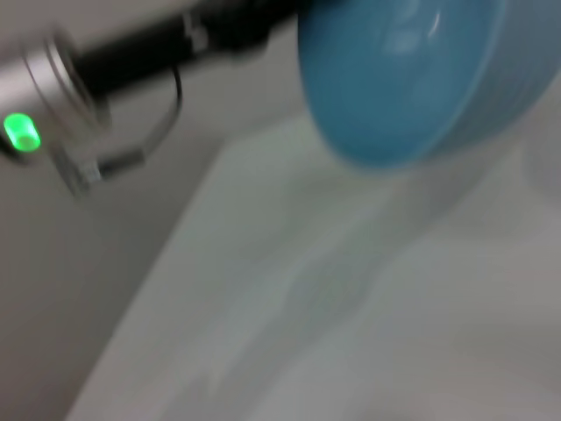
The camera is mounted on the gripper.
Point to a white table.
<350, 333>
